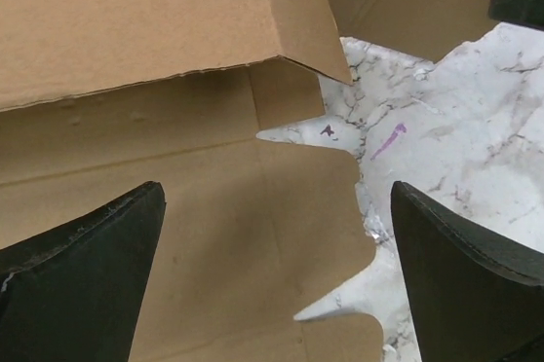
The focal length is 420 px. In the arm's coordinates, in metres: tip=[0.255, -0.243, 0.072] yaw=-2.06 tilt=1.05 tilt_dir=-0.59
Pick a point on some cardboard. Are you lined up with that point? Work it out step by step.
Cardboard: pixel (63, 36)
Spot straight below the gripper: (259, 197)
Offset right in the image ≈ -0.059 m
Offset up in the image ≈ 0.037 m
Image right, in the arm's axes = (cos(yaw), sin(yaw)) = (cos(-2.06), sin(-2.06)) = (-0.470, -0.883)
Image up, in the arm's axes = (-sin(yaw), cos(yaw)) = (0.883, -0.470)
Move = offset right × image right + offset up × image up = -0.059 × (-0.470, -0.883) + 0.037 × (0.883, -0.470) = (0.060, 0.035) m
Goal = tip + move = (0.255, -0.243) + (0.060, 0.035) = (0.315, -0.208) m
Length of the move = √(0.060² + 0.035²) = 0.069 m
Lined up (within 0.02 m)? 0.069 ≥ 0.02, so no
